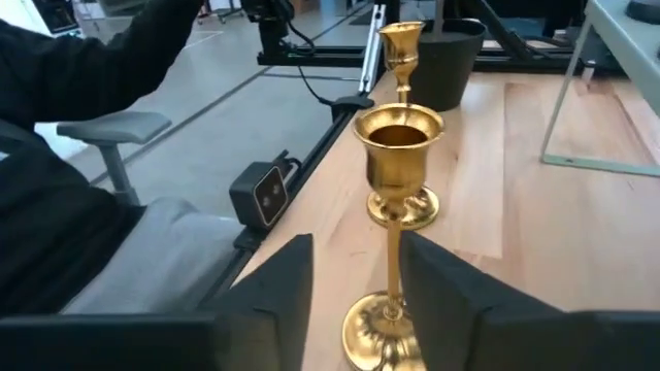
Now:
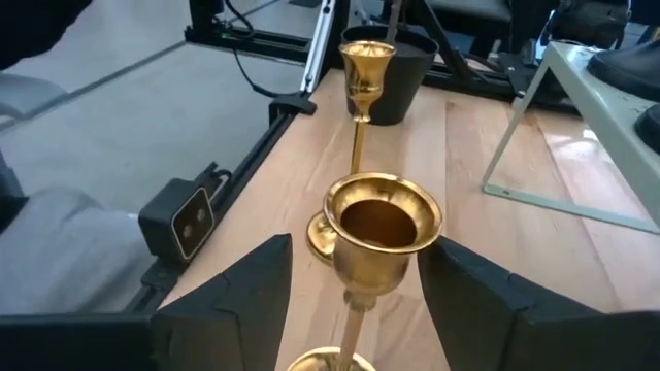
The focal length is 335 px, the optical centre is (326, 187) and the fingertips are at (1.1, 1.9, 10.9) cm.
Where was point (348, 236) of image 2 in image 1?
[375, 143]
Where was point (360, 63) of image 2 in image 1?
[394, 38]
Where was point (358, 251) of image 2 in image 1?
[384, 153]
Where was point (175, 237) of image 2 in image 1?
[258, 206]
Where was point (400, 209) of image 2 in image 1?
[414, 128]
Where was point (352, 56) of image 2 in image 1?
[386, 33]
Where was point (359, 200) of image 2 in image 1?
[383, 125]
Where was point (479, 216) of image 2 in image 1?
[538, 185]
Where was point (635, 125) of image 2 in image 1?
[657, 50]
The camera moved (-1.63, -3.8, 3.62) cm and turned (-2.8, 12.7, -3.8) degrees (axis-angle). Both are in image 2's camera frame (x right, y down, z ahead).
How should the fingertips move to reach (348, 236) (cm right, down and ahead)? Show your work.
Same point in image 1: (375, 143)
Lens distortion: small
With the camera's turn undone = (375, 143) rotated by (2.8, -12.7, 3.8) degrees = (304, 128)
Parallax in y = 128 − 236 = -108 px
Pixels from centre = 128 − 187 = -59 px
Depth = (focal length × move down − pixels from centre × move ahead) / parallax = (335 × (-3.8) − (-59) × 3.62) / (-108) = (-1273 − (-213.58)) / (-108) = -1059.42 / (-108) = 9.8 cm
Right of the camera = (x − centre x) × depth / focal length = (348 − 326) × 9.8 / 335 = 0.6 cm
Down from the camera = (y − centre y) × depth / focal length = (236 − 187) × 9.8 / 335 = 1.4 cm
Offset = (right, down, depth) − fingertips = (0.6, 1.4, 9.8) − (1.1, 1.9, 10.9) = (-0.5, -0.5, -1.1) cm
Between the fingers? yes
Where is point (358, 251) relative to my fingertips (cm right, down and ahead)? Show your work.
Same point in image 1: (384, 153)
Lens distortion: small
With the camera's turn undone = (384, 153) rotated by (2.8, -12.7, 3.8) degrees = (312, 138)
Parallax in y = 138 − 251 = -113 px
Pixels from centre = 138 − 187 = -49 px
Depth = (focal length × move down − pixels from centre × move ahead) / parallax = (335 × (-3.8) − (-49) × 3.62) / (-113) = (-1273 − (-177.38)) / (-113) = -1095.62 / (-113) = 9.7 cm
Right of the camera = (x − centre x) × depth / focal length = (358 − 326) × 9.7 / 335 = 0.9 cm
Down from the camera = (y − centre y) × depth / focal length = (251 − 187) × 9.7 / 335 = 1.9 cm
Offset = (right, down, depth) − fingertips = (0.9, 1.9, 9.7) − (1.1, 1.9, 10.9) = (-0.2, 0.0, -1.2) cm
Between the fingers? yes
